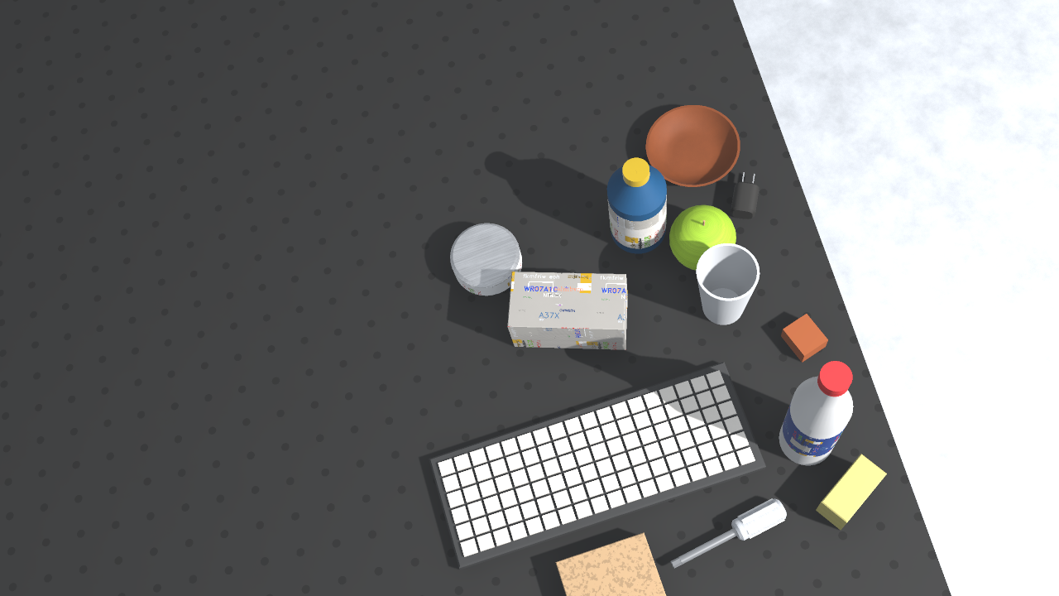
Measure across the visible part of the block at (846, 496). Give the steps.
Actual size: about 7.7 cm
Edge pixels: (828, 519), (873, 463)
Size in the image = sqrt((873 - 828)^2 + (519 - 463)^2) = 72 px
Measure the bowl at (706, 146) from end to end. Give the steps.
Actual size: about 11.5 cm
Edge pixels: (646, 146), (740, 146)
Size in the image = 740 - 646 = 94 px
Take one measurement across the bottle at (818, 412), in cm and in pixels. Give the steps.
Actual size: about 5.9 cm
Edge pixels: (792, 399), (846, 426)
Size in the image = sqrt((846 - 792)^2 + (426 - 399)^2) = 60 px
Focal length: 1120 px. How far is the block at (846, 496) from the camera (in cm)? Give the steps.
Depth = focal length * actual size / size in the image = 1120 * 7.7 / 72 = 119.8 cm
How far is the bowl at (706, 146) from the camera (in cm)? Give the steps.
Depth = focal length * actual size / size in the image = 1120 * 11.5 / 94 = 137.0 cm
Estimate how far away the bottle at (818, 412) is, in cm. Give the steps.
Depth = focal length * actual size / size in the image = 1120 * 5.9 / 60 = 110.1 cm
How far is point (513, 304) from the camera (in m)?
1.28
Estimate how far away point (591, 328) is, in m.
1.26
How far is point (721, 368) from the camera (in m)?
1.29
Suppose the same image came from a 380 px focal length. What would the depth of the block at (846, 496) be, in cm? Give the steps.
Depth = focal length * actual size / size in the image = 380 * 7.7 / 72 = 40.6 cm
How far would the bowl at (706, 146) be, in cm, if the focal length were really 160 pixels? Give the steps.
Depth = focal length * actual size / size in the image = 160 * 11.5 / 94 = 19.6 cm
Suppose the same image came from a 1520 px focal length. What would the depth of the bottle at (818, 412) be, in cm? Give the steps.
Depth = focal length * actual size / size in the image = 1520 * 5.9 / 60 = 149.5 cm
